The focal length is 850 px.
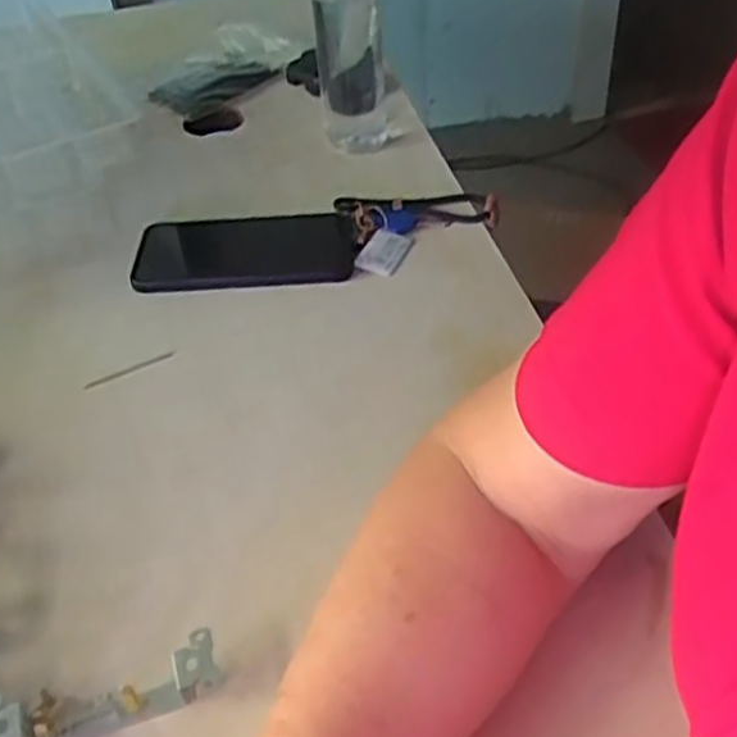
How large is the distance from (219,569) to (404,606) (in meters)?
0.137

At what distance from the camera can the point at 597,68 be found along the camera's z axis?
7.292ft

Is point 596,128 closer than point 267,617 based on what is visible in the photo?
No

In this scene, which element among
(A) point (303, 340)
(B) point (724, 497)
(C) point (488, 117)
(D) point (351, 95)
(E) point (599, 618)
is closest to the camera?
(B) point (724, 497)

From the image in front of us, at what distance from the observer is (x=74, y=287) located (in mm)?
681

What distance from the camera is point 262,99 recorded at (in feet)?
2.862

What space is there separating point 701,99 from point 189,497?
241.2 cm

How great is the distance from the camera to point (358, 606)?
36.2cm

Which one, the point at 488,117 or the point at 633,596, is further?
the point at 488,117

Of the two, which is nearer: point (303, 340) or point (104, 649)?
point (104, 649)

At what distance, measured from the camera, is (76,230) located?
2.134ft

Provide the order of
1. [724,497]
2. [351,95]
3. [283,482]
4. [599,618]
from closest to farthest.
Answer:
[724,497] < [599,618] < [283,482] < [351,95]

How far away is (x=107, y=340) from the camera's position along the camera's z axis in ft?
2.130

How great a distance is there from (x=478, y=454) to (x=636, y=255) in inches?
4.75

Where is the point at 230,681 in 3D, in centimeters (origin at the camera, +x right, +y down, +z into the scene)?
(-6.7, 15.1, 41.4)

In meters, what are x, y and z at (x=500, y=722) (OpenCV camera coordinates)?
(0.058, 0.156, 0.378)

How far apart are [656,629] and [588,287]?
185mm

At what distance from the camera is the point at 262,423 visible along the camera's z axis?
53.7cm

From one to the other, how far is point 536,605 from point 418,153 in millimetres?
500

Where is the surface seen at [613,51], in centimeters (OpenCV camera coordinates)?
(64.3, -83.2, 220.7)

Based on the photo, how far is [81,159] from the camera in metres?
0.635

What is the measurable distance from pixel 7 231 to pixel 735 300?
1.713 ft

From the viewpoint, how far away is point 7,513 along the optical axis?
491 millimetres
